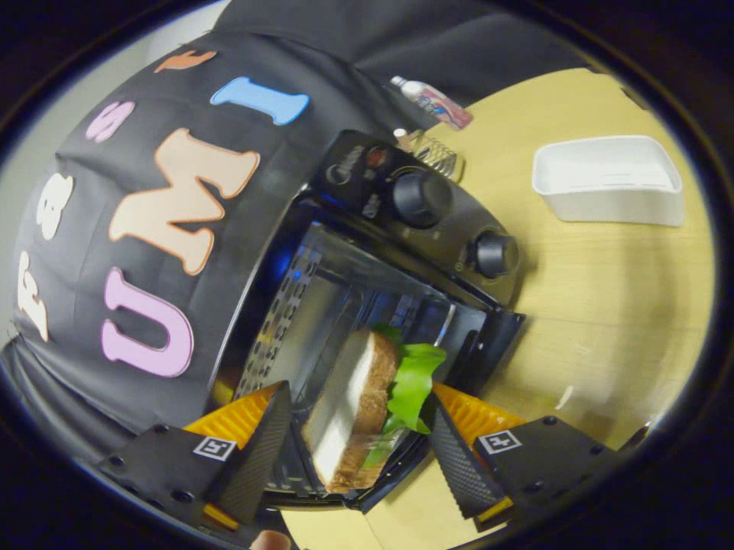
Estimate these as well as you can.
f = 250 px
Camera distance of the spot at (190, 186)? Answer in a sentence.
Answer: Seen from the camera, the spot at (190, 186) lies at a depth of 46.2 cm.
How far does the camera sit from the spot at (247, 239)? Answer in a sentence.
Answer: The range from the camera to the spot at (247, 239) is 53.4 cm.
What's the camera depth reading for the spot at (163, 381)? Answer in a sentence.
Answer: The camera sees the spot at (163, 381) at a depth of 44.6 cm.
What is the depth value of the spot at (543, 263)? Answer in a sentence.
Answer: The spot at (543, 263) sits 19.0 cm from the camera.
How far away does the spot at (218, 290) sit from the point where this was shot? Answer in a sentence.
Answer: The range from the camera to the spot at (218, 290) is 51.0 cm.
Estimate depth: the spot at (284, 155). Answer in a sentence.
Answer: The range from the camera to the spot at (284, 155) is 55.9 cm.
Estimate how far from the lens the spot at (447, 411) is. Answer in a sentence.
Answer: From where the picture was taken, the spot at (447, 411) is about 9.5 cm away.
